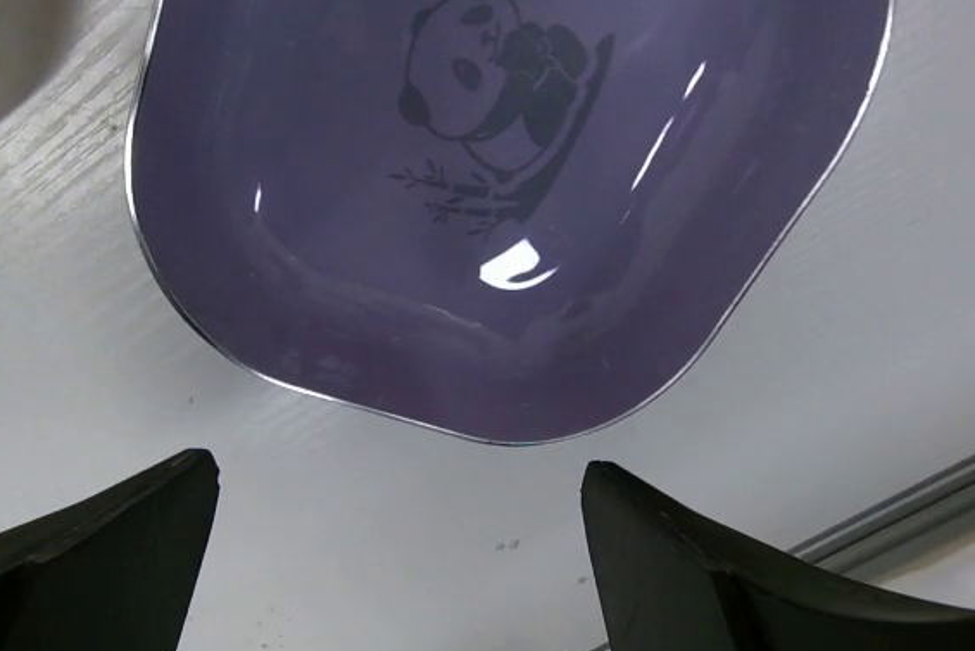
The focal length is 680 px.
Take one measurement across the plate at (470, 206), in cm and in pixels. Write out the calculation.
Real span ≈ 15.0 cm
Opposite edges: (132, 208), (801, 208)
Apparent span = 801 − 132 = 669 px
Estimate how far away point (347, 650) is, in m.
0.274
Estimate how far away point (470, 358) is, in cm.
19.9
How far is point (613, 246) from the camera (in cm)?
19.4
